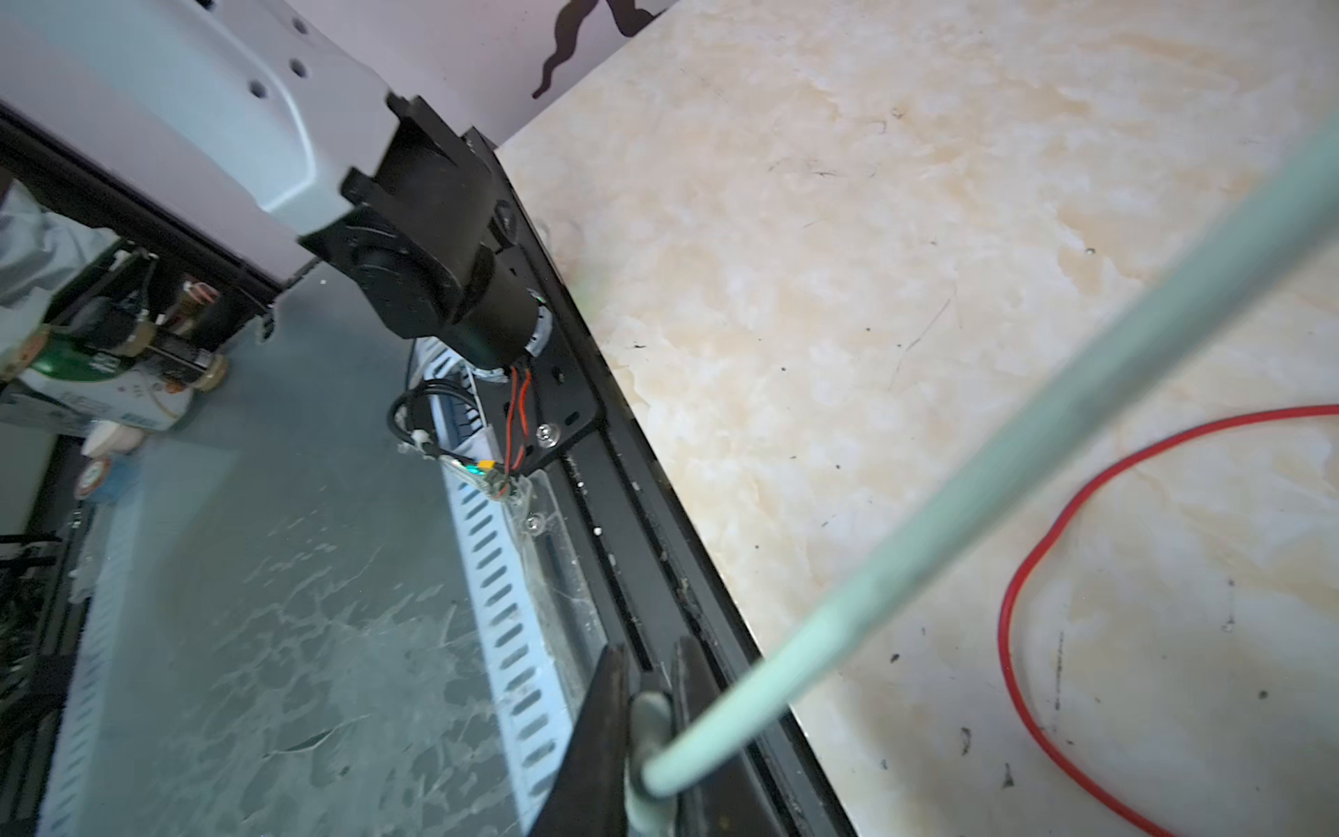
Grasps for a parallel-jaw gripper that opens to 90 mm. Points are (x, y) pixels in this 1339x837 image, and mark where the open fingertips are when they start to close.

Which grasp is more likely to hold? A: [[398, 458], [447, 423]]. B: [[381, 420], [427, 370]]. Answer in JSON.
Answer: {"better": "A", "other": "slips"}

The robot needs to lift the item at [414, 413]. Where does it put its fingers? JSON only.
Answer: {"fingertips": [[393, 452], [437, 418]]}

